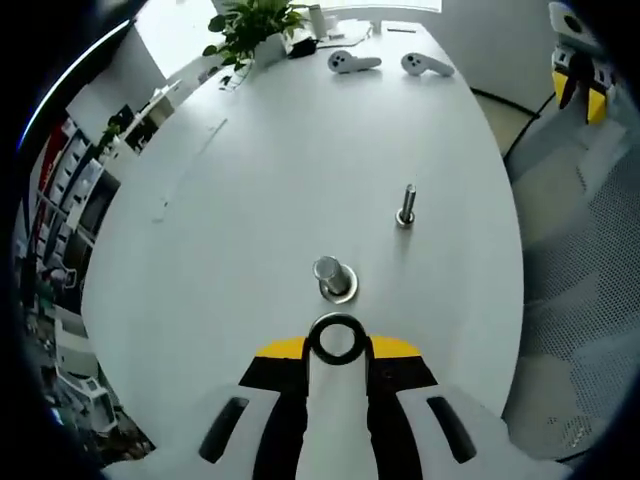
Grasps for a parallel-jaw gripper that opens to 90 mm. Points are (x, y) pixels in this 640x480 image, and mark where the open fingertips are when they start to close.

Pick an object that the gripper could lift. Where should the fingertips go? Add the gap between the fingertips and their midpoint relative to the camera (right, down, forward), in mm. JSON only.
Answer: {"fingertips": [[381, 205], [432, 209]], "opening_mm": 50, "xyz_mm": [70, -34, 192]}

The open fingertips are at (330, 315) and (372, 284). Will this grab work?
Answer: No

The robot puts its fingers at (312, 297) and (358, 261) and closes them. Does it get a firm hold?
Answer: Yes

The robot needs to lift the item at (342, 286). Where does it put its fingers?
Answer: [[315, 295], [354, 264]]

